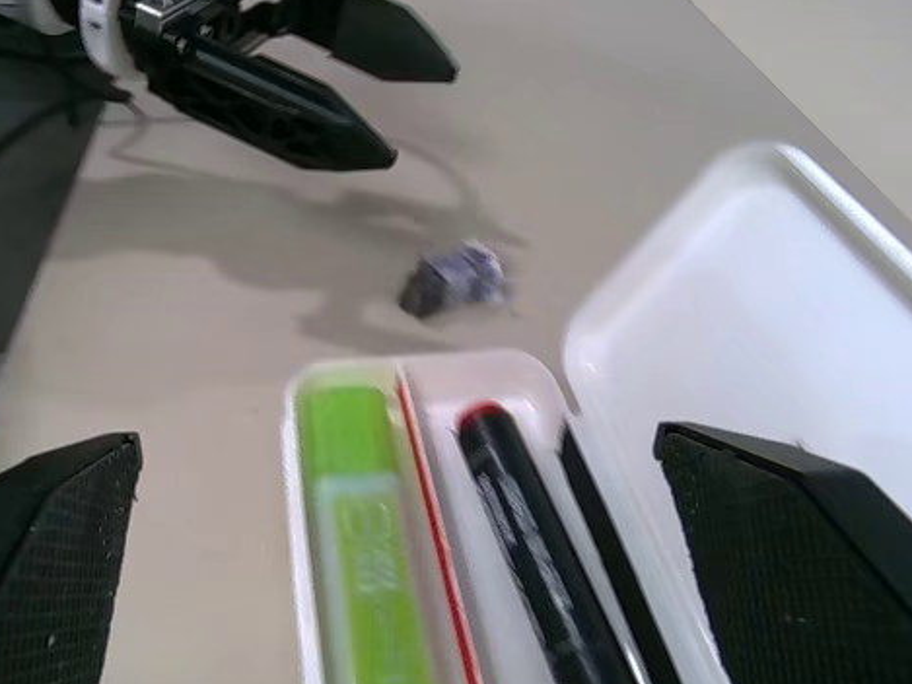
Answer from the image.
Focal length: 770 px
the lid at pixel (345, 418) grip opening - 2.6 centimeters
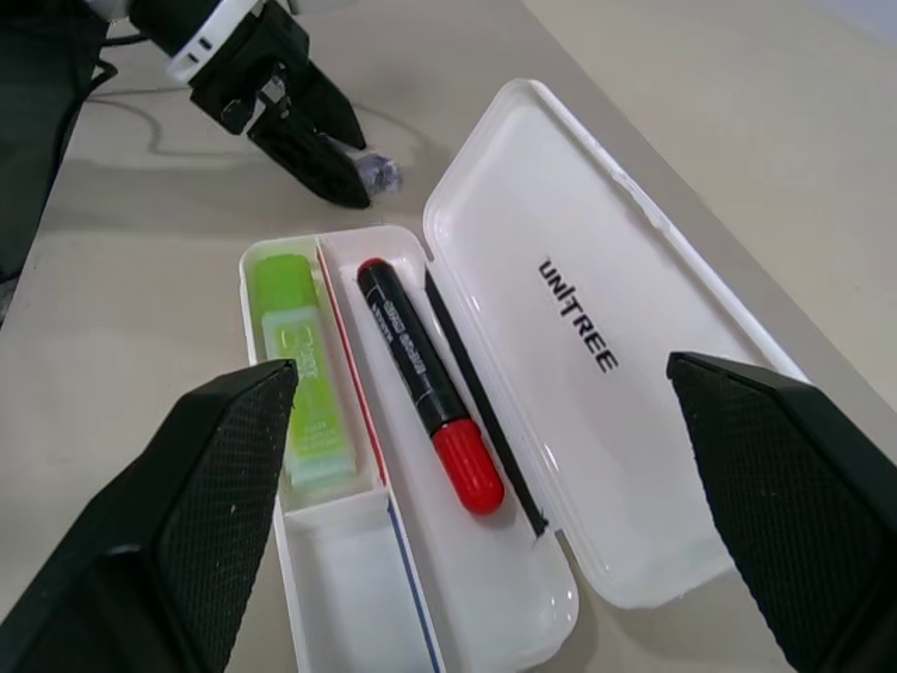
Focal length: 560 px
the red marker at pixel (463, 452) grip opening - 1.6 centimeters
